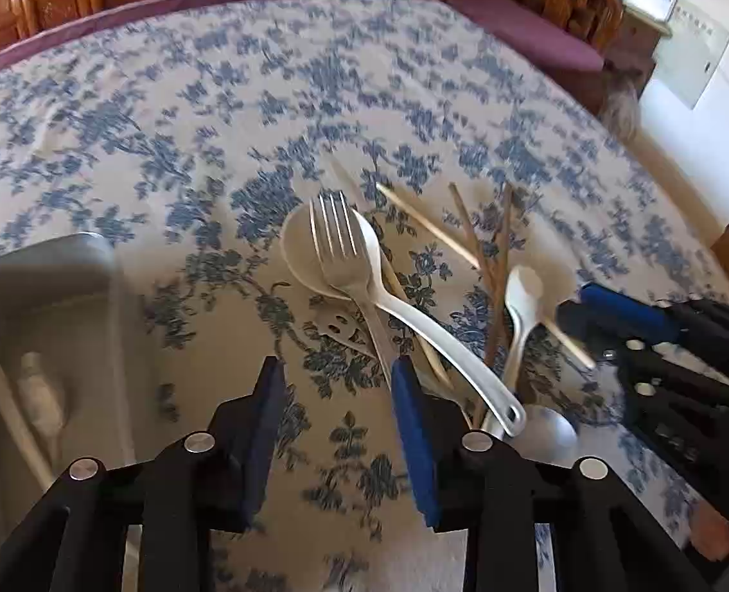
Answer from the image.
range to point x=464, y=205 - 28.2 centimeters
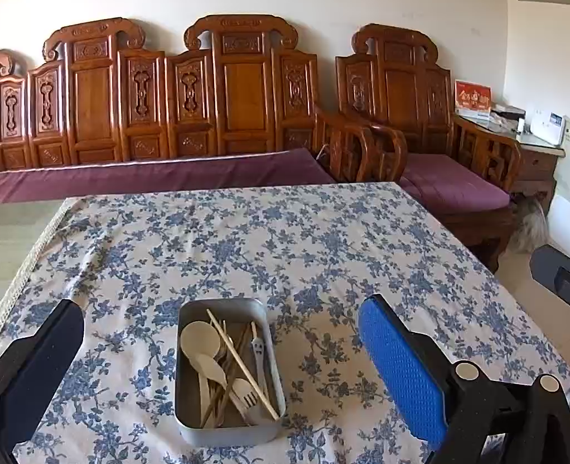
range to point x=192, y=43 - 133.9 centimeters
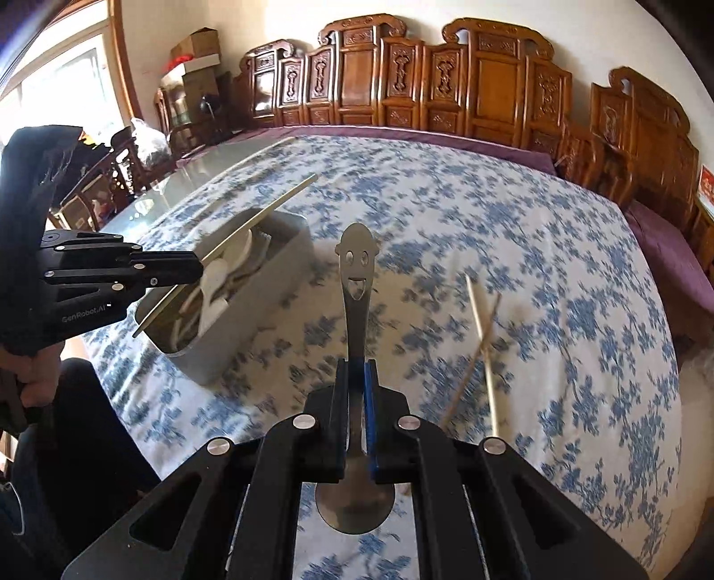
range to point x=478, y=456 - 6.4 centimeters
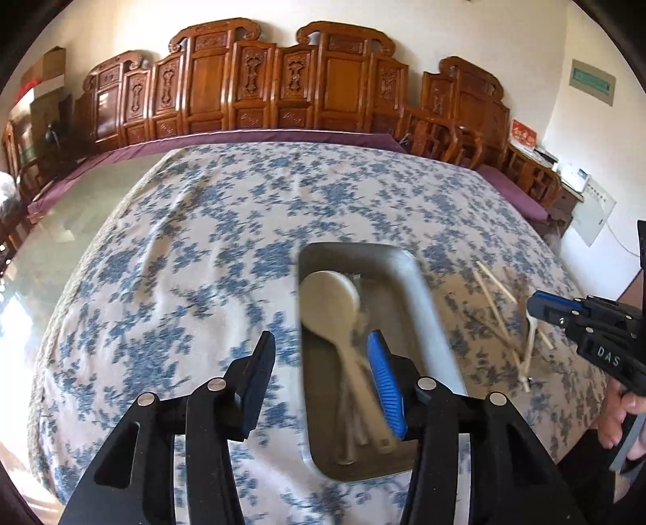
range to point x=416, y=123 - 97.7 centimeters
